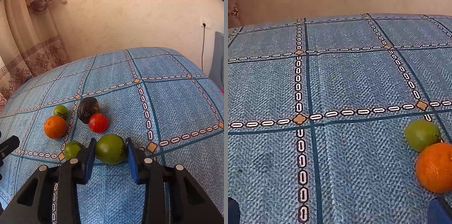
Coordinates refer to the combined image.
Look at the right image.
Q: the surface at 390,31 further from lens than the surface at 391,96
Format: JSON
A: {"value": true}
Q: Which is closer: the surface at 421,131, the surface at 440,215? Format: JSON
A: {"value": "surface at 440,215"}
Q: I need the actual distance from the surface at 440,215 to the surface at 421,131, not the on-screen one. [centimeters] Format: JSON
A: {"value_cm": 10.2}
